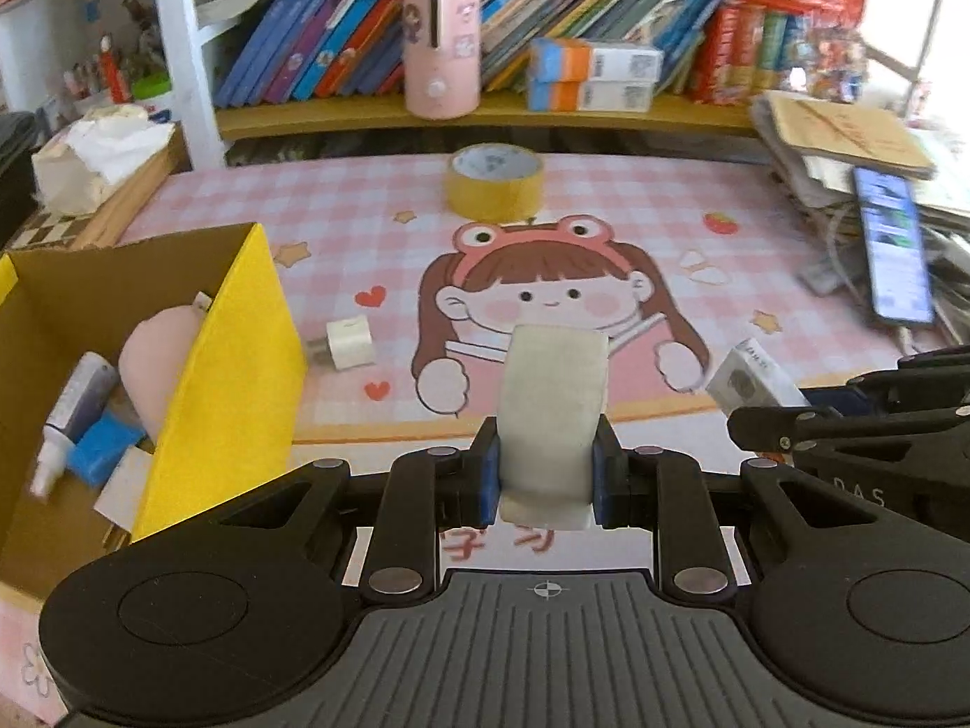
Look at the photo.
If a spotlight crossed the photo starting at the left edge, would it light the yellow box at (222,378) before or after lighting the centre?

before

Suppose the image is mirrored so that its top and bottom trade places. Is the yellow box at (222,378) then on the right or left side?

left

